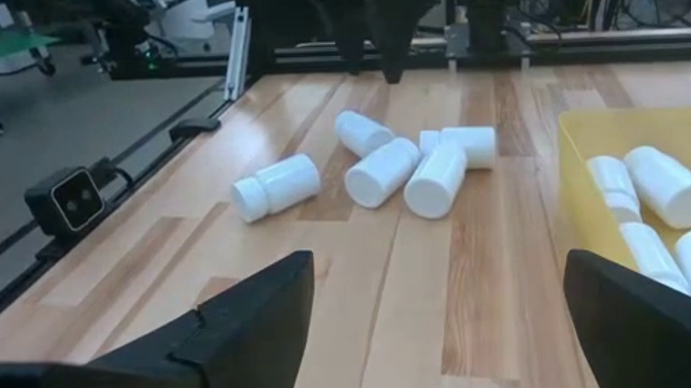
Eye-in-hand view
> Give me the depth of pixel <280, 106>. In centimeters, please. Roughly is fine. Leave out the unit.
66
> Give me the depth of pixel <457, 153>. In centimeters, please. Roughly is fine. Leave out the unit.
41
> Give me the depth of pixel <274, 149>. In centimeters, please. Roughly is fine. Leave out the unit.
54
> Give me the depth of pixel <552, 90>. In centimeters, please. Roughly is fine. Leave out the unit.
60
> Give me the depth of pixel <659, 31>. In centimeters, please. Roughly is fine. Leave out the unit.
69
> Give me the depth of pixel <149, 231>. In centimeters, please. Roughly is fine. Leave out the unit.
43
> From this vantage point, how far off is pixel <634, 137>, in centimeters? Roughly is fine. Leave out the unit.
37
